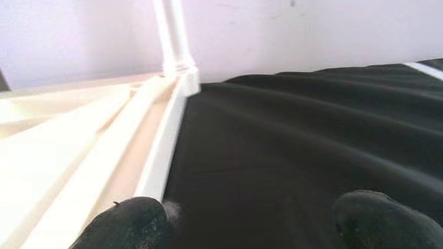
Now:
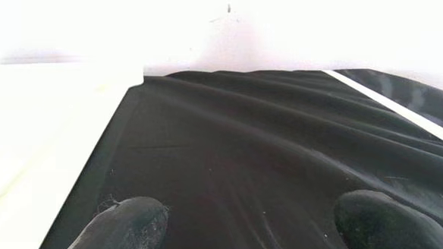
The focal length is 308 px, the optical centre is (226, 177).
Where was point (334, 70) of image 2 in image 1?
[419, 62]
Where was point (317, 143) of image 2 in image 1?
[414, 159]
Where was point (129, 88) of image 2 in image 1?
[185, 97]
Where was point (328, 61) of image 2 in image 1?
[408, 52]
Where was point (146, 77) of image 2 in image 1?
[202, 85]
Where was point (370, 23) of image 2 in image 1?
out of view
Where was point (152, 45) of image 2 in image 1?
[209, 50]
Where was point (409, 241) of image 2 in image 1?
on the gripper
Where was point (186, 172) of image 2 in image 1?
[257, 201]
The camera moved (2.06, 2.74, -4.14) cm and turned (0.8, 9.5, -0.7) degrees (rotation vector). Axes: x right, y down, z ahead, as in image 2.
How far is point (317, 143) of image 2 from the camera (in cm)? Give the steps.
In image 1: (414, 159)
Lens distortion: small
Without the rotation = (414, 159) rotated by (-0.8, -9.5, 0.7) degrees = (350, 166)
Shift in x = 350 − 317 = 33 px
Pixels from centre = 350 − 226 = 124 px
Depth = (focal length × move right − pixels from centre × move ahead) ÷ shift = (308 × 2.06 − 124 × (-4.14)) ÷ 33 = (634.48 − (-513.36)) ÷ 33 = 1147.84 ÷ 33 = 34.8 cm
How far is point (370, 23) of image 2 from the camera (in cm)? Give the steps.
In image 1: out of view, so can't triangulate
Estimated depth ≈ 56.3 cm
